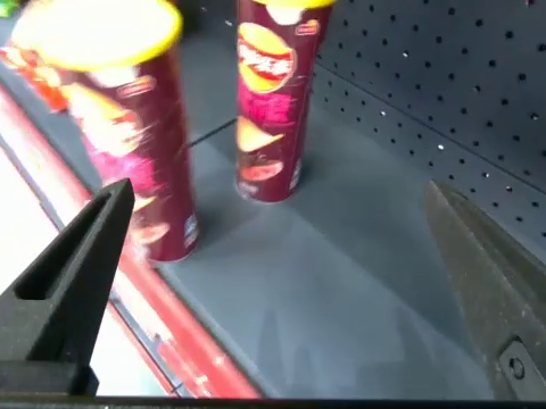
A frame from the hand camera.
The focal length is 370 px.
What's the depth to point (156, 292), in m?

0.322

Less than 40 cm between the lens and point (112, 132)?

Yes.

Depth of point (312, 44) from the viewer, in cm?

25.3

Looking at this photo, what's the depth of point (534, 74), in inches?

12.6

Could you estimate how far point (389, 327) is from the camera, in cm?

32.0

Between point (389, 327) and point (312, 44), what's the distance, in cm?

23.2

